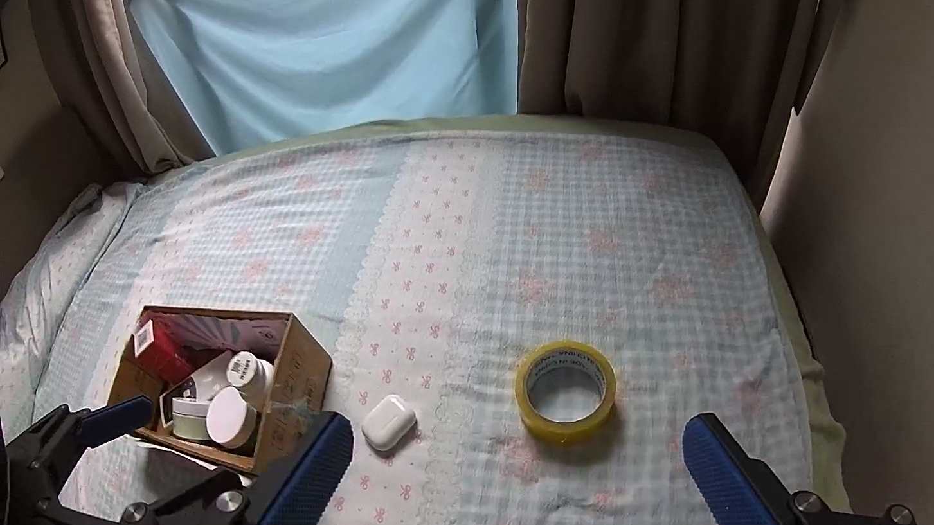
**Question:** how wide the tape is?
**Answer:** 93 mm or so.

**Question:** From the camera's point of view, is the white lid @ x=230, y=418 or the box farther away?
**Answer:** The box is farther.

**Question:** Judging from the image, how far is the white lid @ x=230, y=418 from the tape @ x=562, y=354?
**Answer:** It's about 365 mm.

